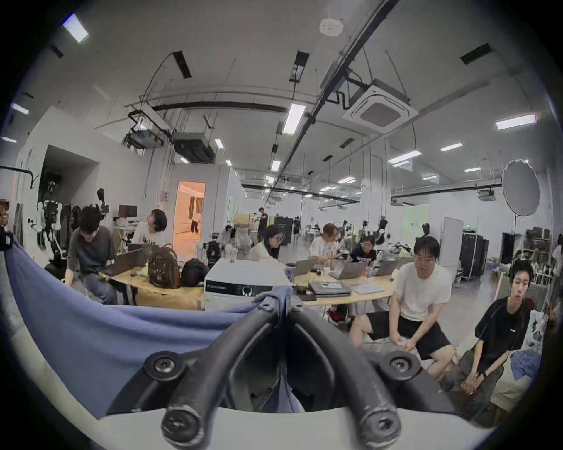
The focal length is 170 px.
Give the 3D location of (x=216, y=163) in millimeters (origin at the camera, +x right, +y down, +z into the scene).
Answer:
(-2692, -2583, 6327)

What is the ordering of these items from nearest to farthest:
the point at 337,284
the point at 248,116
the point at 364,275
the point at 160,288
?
the point at 160,288, the point at 337,284, the point at 364,275, the point at 248,116

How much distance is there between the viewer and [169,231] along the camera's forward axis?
5.10m

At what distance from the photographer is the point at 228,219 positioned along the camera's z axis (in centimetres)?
633.1

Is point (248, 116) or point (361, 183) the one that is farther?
point (361, 183)

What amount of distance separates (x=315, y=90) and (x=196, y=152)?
12.938 ft

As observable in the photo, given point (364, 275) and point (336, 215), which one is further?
point (336, 215)

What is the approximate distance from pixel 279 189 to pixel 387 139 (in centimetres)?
544.3

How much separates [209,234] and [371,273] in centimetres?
531.2

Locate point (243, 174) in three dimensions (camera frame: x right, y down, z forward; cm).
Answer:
(-183.5, -243.0, 766.2)

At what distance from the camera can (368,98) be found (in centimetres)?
183.9

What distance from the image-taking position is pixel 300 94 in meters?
3.09

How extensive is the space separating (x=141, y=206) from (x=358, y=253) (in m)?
6.34

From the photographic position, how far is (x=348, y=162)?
6.87 metres

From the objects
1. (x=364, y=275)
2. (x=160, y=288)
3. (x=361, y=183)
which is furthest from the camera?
(x=361, y=183)

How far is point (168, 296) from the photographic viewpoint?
130.0cm

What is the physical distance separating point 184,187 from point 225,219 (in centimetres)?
202.5

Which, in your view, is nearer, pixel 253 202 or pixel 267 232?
pixel 267 232

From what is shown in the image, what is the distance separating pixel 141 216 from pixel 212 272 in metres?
5.39

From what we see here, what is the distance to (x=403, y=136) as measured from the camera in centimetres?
441.2

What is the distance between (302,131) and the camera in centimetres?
385.3

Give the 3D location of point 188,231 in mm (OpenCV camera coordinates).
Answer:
(-3393, 212, 5465)

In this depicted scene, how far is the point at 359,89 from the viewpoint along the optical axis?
1.91 meters
